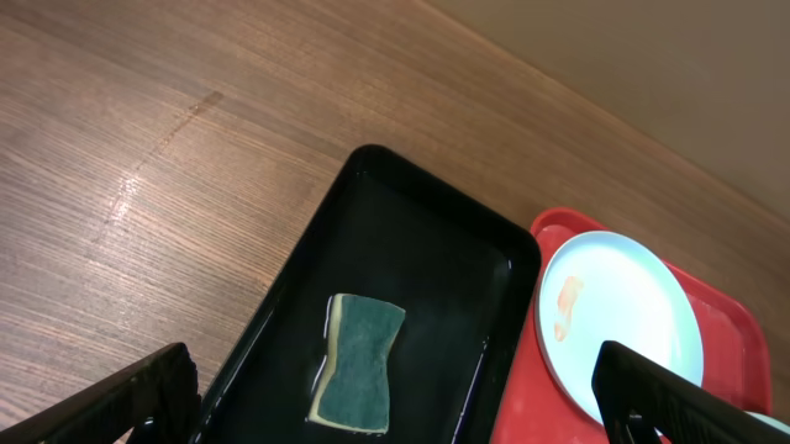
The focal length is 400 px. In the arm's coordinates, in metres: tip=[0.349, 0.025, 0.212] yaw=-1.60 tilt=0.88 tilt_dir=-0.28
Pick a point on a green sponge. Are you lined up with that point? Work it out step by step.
Green sponge: at (354, 361)
Going straight down, the gripper lands at: (304, 375)
Error right in the image ≈ 0.032 m
Error up in the image ≈ 0.009 m
Image right, in the arm's axes = (cos(yaw), sin(yaw)) = (cos(-1.60), sin(-1.60)) = (-0.029, -1.000)
Image up, in the arm's axes = (-sin(yaw), cos(yaw)) = (1.000, -0.029)
Move = error right × image right + error up × image up = 0.032 × (-0.029, -1.000) + 0.009 × (1.000, -0.029) = (0.008, -0.032) m
New position = tip + move = (0.349, 0.025) + (0.008, -0.032) = (0.357, -0.007) m
Length of the move = √(0.008² + (-0.032)²) = 0.033 m
Lined up (within 0.02 m)? 0.033 ≥ 0.02, so no
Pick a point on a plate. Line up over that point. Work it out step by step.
Plate: at (612, 297)
Going straight down, the gripper lands at: (304, 375)
Error right in the image ≈ 0.296 m
Error up in the image ≈ 0.077 m
Image right, in the arm's axes = (cos(yaw), sin(yaw)) = (cos(-1.60), sin(-1.60)) = (-0.029, -1.000)
Image up, in the arm's axes = (-sin(yaw), cos(yaw)) = (1.000, -0.029)
Move = error right × image right + error up × image up = 0.296 × (-0.029, -1.000) + 0.077 × (1.000, -0.029) = (0.068, -0.298) m
New position = tip + move = (0.349, 0.025) + (0.068, -0.298) = (0.417, -0.273) m
Length of the move = √(0.068² + (-0.298)²) = 0.306 m
Lined up before moving (within 0.02 m)? 0.306 ≥ 0.02, so no
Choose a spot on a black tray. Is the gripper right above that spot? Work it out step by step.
Black tray: at (404, 244)
Going straight down, the gripper lands at: (304, 375)
Error right in the image ≈ 0.076 m
Error up in the image ≈ 0.108 m
Image right, in the arm's axes = (cos(yaw), sin(yaw)) = (cos(-1.60), sin(-1.60)) = (-0.029, -1.000)
Image up, in the arm's axes = (-sin(yaw), cos(yaw)) = (1.000, -0.029)
Move = error right × image right + error up × image up = 0.076 × (-0.029, -1.000) + 0.108 × (1.000, -0.029) = (0.106, -0.079) m
New position = tip + move = (0.349, 0.025) + (0.106, -0.079) = (0.455, -0.054) m
Length of the move = √(0.106² + (-0.079)²) = 0.132 m
Lined up (within 0.02 m)? 0.132 ≥ 0.02, so no
